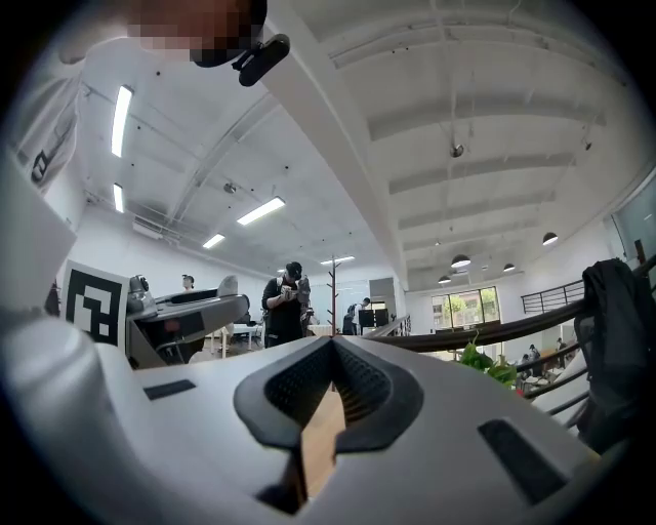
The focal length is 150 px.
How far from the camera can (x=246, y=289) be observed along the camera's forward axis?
5.765 metres

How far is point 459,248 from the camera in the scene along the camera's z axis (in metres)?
4.912

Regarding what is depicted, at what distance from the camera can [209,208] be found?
11.137 feet

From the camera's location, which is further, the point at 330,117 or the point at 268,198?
the point at 268,198

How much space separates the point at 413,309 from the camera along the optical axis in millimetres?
5324

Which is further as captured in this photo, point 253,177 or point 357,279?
point 357,279

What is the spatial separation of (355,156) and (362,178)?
0.723 feet

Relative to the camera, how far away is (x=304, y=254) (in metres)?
6.507

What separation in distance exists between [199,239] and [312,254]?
435.1 cm

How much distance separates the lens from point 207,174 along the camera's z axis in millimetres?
2210

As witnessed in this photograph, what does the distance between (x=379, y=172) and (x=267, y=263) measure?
5.539 metres

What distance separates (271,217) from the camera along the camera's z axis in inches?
160.33

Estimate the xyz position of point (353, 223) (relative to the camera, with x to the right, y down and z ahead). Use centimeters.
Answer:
(62.5, -110.0, 436.7)

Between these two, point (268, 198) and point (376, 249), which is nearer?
point (268, 198)

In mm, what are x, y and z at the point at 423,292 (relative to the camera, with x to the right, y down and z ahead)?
(3610, 1234, 5482)

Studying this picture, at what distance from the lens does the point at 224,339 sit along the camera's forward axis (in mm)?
2740

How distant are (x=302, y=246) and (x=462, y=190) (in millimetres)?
5263

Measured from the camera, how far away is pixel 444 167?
7.921ft

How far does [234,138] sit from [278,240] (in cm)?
379.1

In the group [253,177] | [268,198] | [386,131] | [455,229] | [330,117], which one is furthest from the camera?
[455,229]

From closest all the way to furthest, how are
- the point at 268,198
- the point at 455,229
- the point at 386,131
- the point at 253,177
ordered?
the point at 386,131 < the point at 253,177 < the point at 268,198 < the point at 455,229

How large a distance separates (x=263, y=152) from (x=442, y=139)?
9.892 feet

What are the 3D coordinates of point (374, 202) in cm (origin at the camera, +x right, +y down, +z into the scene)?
(41.7, -56.6, 141.4)
